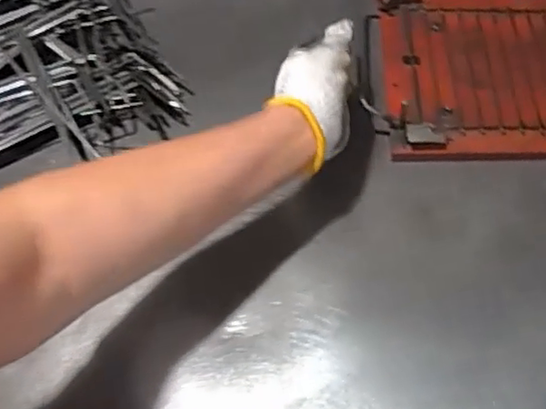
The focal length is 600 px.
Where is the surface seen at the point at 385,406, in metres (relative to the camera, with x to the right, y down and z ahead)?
(0.085, 0.153, 0.435)

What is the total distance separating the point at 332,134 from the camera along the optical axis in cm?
46.8

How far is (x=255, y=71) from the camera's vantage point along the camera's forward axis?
68.5 cm

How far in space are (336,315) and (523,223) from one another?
188mm

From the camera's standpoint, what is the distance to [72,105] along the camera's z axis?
1.985 ft

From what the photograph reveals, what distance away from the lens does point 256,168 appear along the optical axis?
42.0cm

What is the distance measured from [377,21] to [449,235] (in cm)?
28.8

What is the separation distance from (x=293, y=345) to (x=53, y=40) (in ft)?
1.229

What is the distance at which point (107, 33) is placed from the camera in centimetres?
64.2

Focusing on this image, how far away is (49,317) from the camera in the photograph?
352 millimetres

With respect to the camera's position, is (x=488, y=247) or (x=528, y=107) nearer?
(x=488, y=247)

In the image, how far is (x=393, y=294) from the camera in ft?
1.611

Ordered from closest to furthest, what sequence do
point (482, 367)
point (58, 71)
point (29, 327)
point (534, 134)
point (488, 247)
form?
point (29, 327)
point (482, 367)
point (488, 247)
point (534, 134)
point (58, 71)

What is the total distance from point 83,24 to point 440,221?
394 mm

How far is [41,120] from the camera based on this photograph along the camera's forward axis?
0.595m

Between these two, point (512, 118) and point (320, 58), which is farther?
point (512, 118)

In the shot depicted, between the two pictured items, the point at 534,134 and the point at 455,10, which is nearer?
the point at 534,134

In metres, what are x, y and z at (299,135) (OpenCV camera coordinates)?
(0.022, -0.050, 0.440)

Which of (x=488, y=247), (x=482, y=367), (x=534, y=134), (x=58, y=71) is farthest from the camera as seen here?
(x=58, y=71)

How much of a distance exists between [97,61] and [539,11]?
1.565 ft

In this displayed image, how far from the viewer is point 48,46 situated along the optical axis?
61.6 centimetres

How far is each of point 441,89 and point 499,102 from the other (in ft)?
0.201

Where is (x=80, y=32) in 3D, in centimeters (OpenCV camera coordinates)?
(-17.8, -16.5, 63.7)
